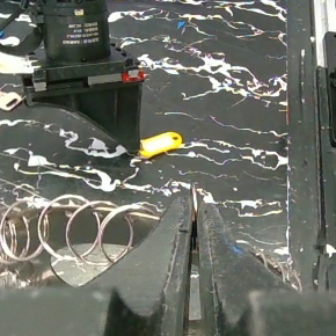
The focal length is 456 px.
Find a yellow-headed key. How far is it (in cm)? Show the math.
Pixel: (160, 144)
Edge pixels: (140, 151), (182, 136)
Size in pixels = √((182 − 140)² + (151 − 136)²) = 45 px
Physical size ≈ 4.8 cm
Depth = focal length × physical size / size in pixels = 456 × 4.8 / 45 = 48.6 cm
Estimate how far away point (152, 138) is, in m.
0.475
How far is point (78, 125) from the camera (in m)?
0.485
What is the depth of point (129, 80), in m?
0.393
